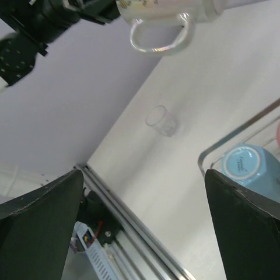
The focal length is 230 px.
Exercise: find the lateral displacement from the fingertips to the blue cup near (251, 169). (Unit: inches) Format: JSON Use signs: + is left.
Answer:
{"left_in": -5.1}
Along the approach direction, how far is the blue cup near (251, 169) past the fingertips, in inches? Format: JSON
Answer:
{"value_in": 2.9}
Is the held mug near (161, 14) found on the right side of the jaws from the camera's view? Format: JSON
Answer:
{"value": true}
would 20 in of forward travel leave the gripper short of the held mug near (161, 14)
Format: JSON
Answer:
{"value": false}
